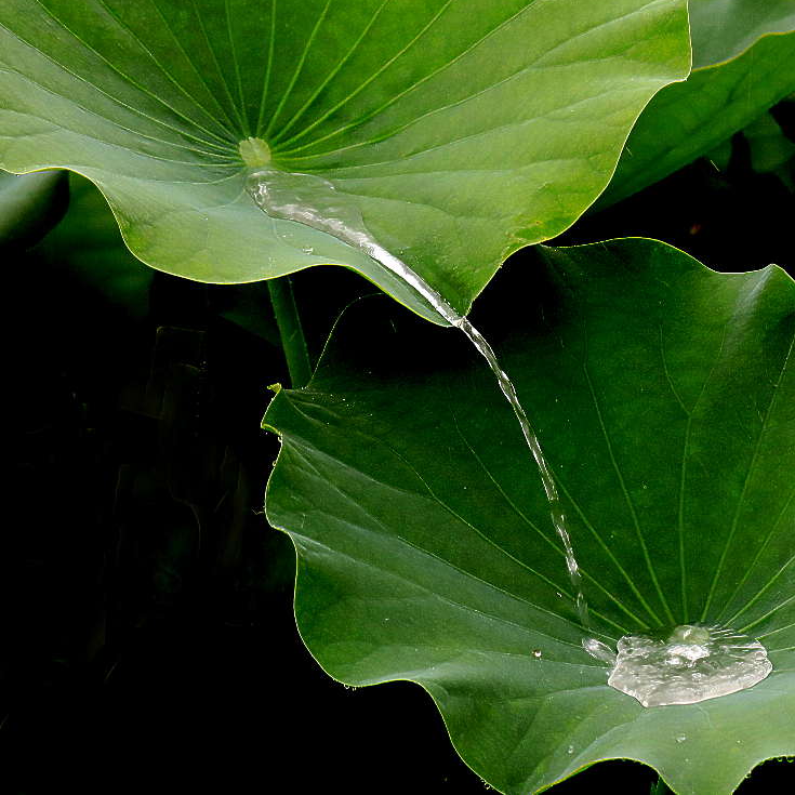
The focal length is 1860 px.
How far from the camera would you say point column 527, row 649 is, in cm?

Approximately 87.8 cm.

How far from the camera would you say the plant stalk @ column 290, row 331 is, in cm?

Approximately 100.3 cm.

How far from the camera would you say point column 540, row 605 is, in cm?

Approximately 92.5 cm.

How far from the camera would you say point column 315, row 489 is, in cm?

Approximately 89.0 cm.

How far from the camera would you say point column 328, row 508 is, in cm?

Approximately 88.7 cm.

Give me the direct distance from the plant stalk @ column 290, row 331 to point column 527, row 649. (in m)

Around 0.234 m.

